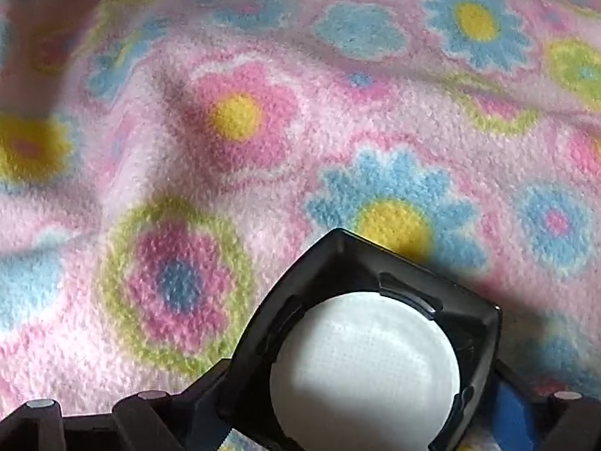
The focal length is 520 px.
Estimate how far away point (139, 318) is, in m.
0.139
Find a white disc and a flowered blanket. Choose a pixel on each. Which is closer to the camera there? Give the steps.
White disc: pixel (365, 378), depth ≈ 12.6 cm
Flowered blanket: pixel (138, 88), depth ≈ 19.0 cm
Depths: 12.6 < 19.0
Closer: white disc
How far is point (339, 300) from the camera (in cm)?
13.6
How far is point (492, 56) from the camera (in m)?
0.240
